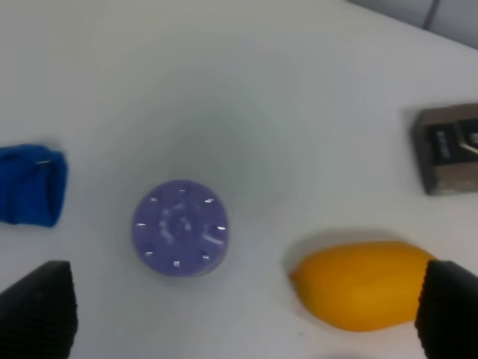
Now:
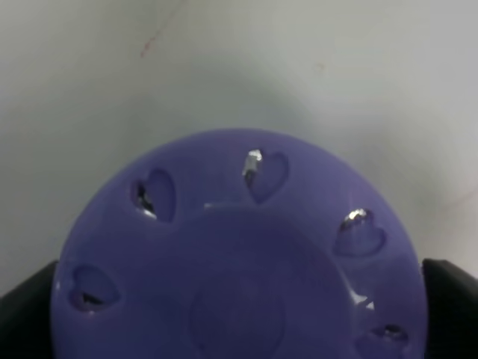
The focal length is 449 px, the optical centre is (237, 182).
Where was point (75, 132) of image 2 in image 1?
[128, 198]
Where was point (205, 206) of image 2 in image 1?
[163, 200]
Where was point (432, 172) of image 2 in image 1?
[249, 203]
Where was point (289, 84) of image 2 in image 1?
[200, 178]
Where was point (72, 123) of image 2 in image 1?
[127, 195]
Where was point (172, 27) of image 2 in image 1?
[161, 163]
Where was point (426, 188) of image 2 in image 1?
[247, 208]
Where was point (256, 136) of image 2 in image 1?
[176, 184]
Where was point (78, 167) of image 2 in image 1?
[129, 209]
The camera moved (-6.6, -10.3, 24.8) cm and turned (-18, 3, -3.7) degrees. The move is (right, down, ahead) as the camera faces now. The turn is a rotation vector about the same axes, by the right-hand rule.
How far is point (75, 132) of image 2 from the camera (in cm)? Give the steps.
In image 1: (128, 198)
Lens distortion: small
Without the rotation = (128, 198) rotated by (18, -3, 3.7) degrees = (101, 44)
Shift in y = 44 - 132 = -88 px
Pixels from centre = 44 - 182 = -138 px
Depth = (focal length * move down - pixels from centre * move ahead) / shift = (449 * (-10.3) - (-138) * 24.8) / (-88) = (-4624.7 - (-3422.4)) / (-88) = -1202.3 / (-88) = 13.7 cm
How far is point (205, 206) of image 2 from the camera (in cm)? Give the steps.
In image 1: (163, 200)
Lens distortion: small
Without the rotation = (163, 200) rotated by (18, -3, 3.7) degrees = (139, 49)
Shift in y = 49 - 206 = -157 px
Pixels from centre = 49 - 182 = -133 px
Depth = (focal length * move down - pixels from centre * move ahead) / shift = (449 * (-10.3) - (-133) * 24.8) / (-157) = (-4624.7 - (-3298.4)) / (-157) = -1326.3 / (-157) = 8.4 cm
